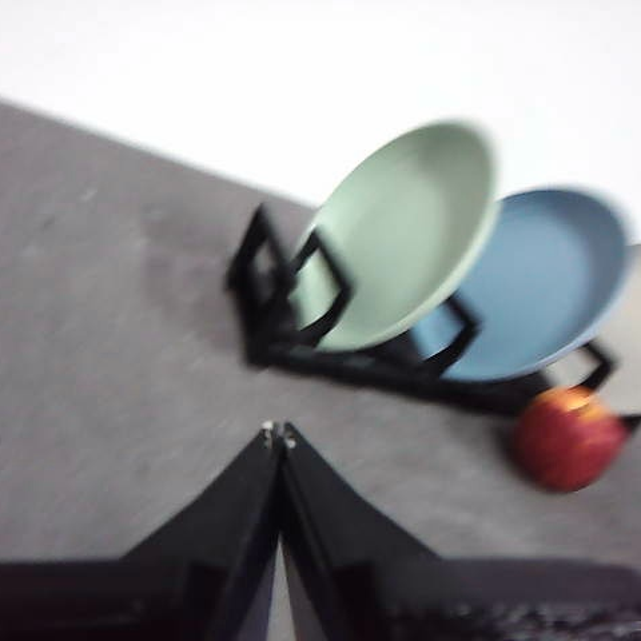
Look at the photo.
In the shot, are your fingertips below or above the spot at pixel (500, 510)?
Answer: above
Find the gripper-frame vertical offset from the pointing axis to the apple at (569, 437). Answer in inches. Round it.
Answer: down by 6
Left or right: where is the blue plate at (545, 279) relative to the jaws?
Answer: right
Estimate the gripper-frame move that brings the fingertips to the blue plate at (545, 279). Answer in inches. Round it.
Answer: right by 9 / down by 3 / forward by 15
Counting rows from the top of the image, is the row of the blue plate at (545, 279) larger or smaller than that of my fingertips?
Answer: smaller
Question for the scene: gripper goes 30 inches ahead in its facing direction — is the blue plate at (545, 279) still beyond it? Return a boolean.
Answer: false
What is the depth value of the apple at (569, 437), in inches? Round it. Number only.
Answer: 17
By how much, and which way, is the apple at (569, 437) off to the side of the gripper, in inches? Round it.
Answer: right by 8
